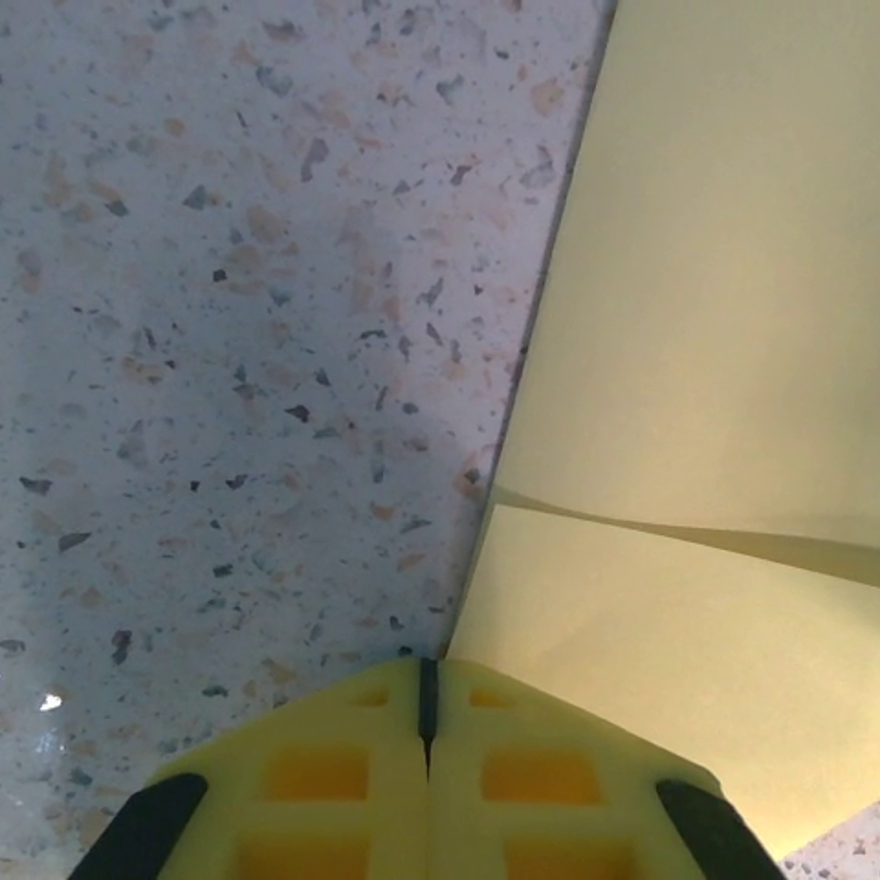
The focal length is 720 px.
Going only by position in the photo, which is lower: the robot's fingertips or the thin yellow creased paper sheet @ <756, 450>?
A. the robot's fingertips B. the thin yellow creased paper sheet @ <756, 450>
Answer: A.
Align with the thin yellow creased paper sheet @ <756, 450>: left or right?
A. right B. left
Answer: A.
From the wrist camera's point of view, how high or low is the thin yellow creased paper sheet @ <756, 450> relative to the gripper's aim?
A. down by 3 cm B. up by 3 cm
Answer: B.
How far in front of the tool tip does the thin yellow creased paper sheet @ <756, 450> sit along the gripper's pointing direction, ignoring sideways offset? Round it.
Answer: 2 cm
